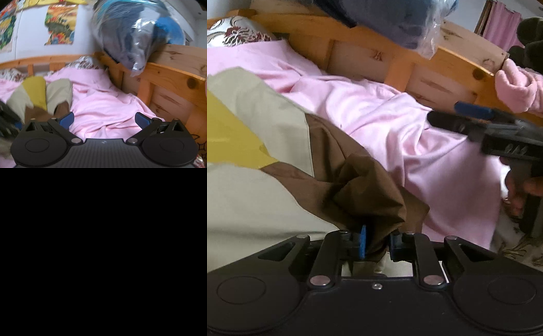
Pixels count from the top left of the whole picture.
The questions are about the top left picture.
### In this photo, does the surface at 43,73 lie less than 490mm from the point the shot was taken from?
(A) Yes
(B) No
(B) No

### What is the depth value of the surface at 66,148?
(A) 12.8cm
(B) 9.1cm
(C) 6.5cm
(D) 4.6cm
(D) 4.6cm

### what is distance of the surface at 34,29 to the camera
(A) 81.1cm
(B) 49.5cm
(B) 49.5cm

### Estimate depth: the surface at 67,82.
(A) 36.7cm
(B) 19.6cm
(A) 36.7cm

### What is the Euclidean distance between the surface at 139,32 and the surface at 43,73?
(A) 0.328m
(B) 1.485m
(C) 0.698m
(C) 0.698m

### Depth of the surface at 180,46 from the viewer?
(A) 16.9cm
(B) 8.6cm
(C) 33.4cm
(A) 16.9cm

